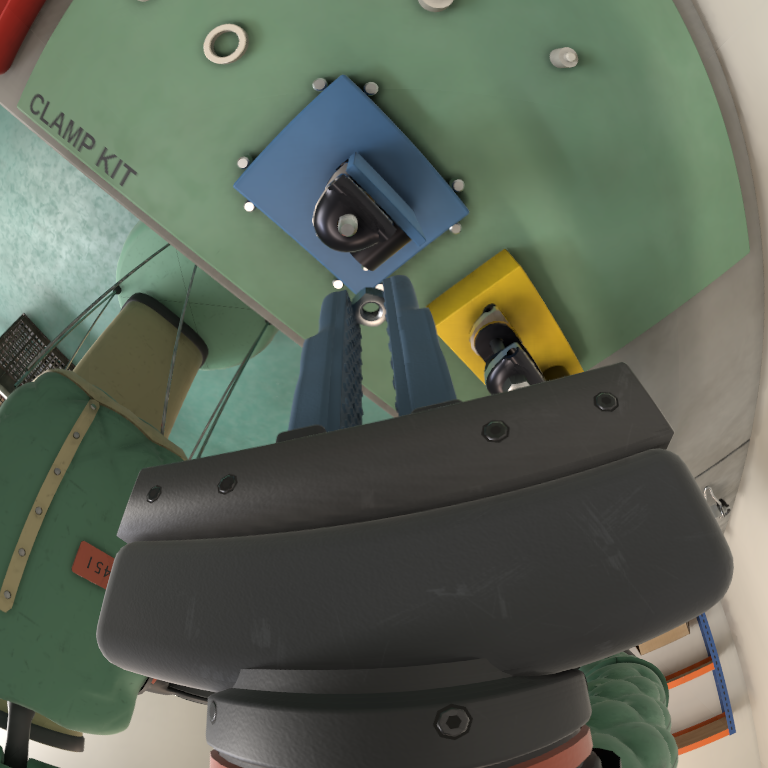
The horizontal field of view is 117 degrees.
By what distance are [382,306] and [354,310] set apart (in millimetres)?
11

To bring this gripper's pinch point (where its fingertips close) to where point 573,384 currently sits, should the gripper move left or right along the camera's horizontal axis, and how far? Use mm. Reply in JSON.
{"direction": "right", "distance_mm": 40}

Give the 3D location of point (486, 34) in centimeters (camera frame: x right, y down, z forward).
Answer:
(5.7, -19.5, 14.0)

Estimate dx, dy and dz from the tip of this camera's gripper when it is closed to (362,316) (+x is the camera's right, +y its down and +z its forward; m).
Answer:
(-0.003, 0.006, -0.004)

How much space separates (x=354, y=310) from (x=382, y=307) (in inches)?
0.43

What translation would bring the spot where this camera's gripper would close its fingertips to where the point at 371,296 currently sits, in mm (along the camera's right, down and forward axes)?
(0, -1, -9)

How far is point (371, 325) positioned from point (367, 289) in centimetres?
1.5

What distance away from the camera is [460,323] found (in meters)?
0.24

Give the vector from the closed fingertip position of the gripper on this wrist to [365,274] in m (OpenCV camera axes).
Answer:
(-0.006, -0.037, 0.080)

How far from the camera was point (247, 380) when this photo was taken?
1.35m

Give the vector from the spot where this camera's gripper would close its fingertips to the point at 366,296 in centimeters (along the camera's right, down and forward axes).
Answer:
(-0.1, -0.1, -0.9)

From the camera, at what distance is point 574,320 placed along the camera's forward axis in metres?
0.27

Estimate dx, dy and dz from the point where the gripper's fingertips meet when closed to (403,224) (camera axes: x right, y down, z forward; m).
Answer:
(0.014, -0.039, 0.009)

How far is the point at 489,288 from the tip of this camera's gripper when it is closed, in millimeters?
104

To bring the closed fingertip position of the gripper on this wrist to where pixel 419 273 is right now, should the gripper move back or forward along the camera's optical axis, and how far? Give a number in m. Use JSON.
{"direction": "forward", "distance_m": 0.096}

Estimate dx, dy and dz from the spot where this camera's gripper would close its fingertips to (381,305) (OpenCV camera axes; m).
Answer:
(0.004, 0.002, -0.007)

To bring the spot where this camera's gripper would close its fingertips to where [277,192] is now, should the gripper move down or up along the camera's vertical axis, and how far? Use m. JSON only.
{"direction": "up", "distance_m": 0.077}

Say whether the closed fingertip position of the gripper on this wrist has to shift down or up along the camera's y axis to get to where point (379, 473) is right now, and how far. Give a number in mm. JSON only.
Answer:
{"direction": "down", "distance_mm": 47}

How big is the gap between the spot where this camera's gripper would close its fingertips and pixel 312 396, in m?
0.06

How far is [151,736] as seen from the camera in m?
1.75
